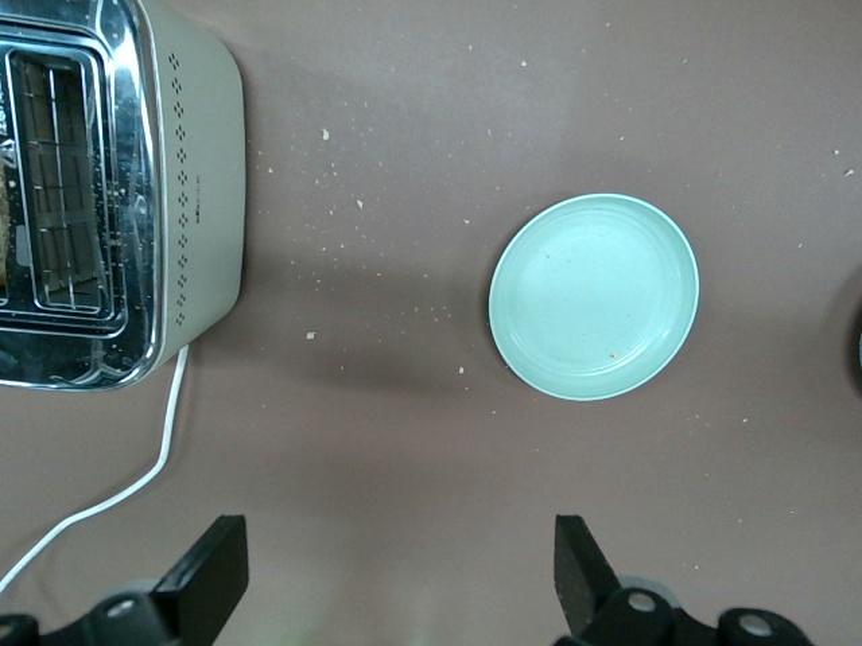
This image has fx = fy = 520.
Drag the toaster horizontally toward the nearest side edge of the frame. Which of its sides is at the back, left or right?
a. left
b. right
b
During a right-to-left gripper sweep in the camera's view, is the toaster reached before or after the gripper's present spot?
a. before
b. after
b
Which half of the photo, right or left, would you crop off to get rid of the blue plate seen at (597, 288)?
a. right
b. left
a
